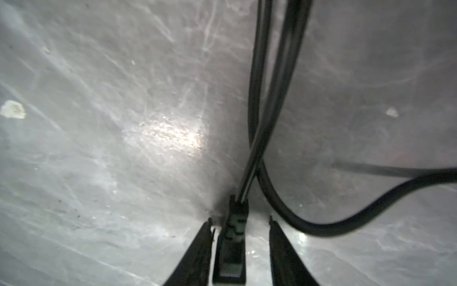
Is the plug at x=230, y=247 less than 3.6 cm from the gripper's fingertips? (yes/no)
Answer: yes
